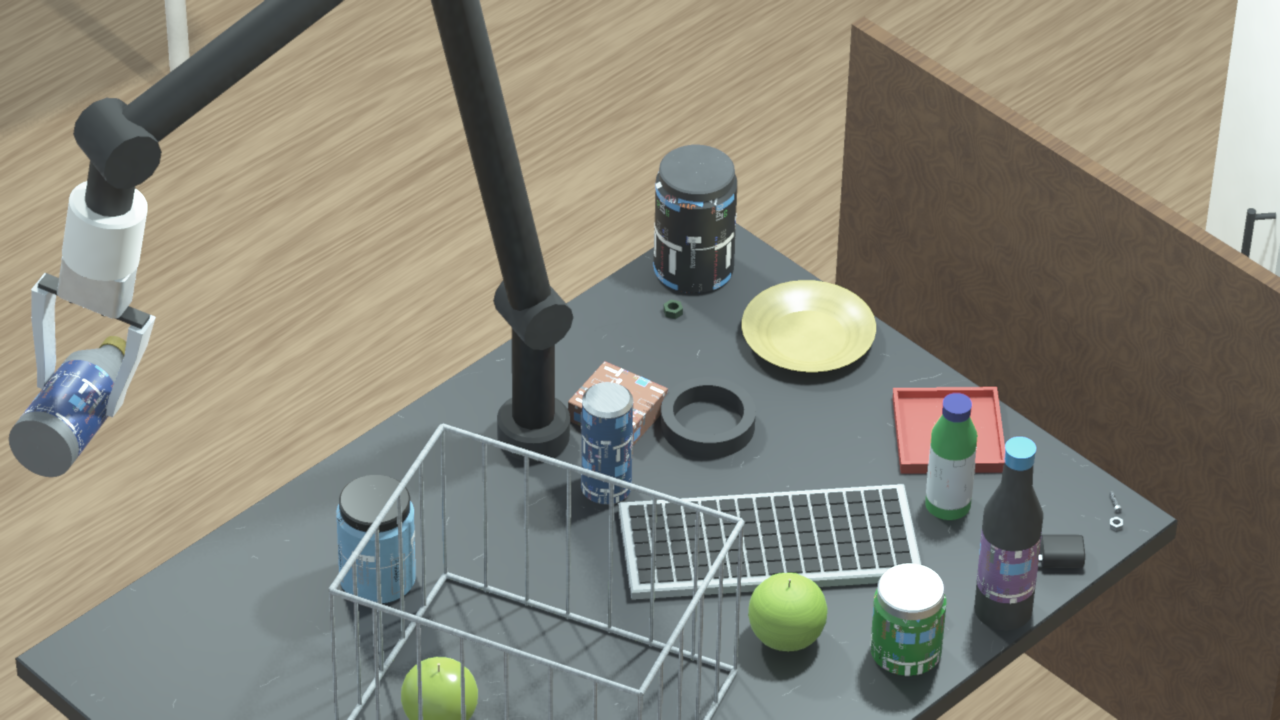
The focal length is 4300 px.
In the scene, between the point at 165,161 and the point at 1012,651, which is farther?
the point at 165,161

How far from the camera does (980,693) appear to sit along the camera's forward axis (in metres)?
5.185

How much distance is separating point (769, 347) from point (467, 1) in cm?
73.3

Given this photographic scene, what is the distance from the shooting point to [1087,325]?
15.832 ft

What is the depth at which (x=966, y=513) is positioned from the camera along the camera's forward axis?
4493mm

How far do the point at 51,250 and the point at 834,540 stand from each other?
5.457ft

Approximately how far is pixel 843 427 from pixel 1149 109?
1.546m

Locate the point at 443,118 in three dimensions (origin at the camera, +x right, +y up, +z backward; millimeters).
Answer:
(-272, 334, -5952)

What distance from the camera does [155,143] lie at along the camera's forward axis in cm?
393.3

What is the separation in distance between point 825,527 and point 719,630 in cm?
28.1

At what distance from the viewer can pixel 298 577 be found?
4.413 meters

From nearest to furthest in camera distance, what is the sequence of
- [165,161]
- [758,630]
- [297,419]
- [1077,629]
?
[758,630], [1077,629], [297,419], [165,161]

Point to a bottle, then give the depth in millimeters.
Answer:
[67,410], 4092 millimeters

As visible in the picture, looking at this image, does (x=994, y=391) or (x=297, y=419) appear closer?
(x=994, y=391)

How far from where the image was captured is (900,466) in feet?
14.888

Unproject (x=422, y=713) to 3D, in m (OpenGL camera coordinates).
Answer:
(-0.211, -0.343, -4.165)

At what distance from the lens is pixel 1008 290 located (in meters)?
4.902

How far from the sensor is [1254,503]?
476.0cm
